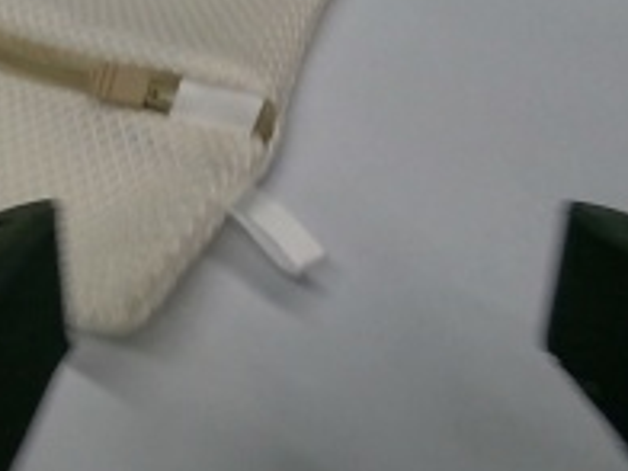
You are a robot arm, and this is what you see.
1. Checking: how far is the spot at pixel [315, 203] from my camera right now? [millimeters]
Somewhere near 178 mm.
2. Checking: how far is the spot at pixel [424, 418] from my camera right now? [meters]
Estimated at 0.147 m.
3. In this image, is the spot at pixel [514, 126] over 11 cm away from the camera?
Yes.
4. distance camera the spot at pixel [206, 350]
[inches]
Close to 6.0 in.
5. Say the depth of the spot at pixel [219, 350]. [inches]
Roughly 6.0 in.
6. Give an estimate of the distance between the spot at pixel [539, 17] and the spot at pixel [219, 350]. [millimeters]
Around 151 mm, point to point.
